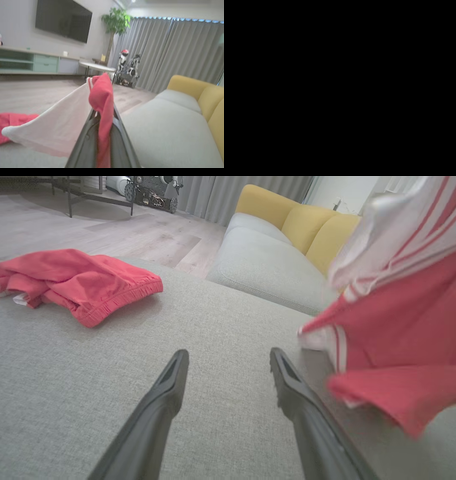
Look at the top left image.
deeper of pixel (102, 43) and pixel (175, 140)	Pixel (102, 43).
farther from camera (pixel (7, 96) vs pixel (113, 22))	Pixel (113, 22).
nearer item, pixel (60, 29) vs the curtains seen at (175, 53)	Pixel (60, 29).
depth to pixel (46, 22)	200 centimetres.
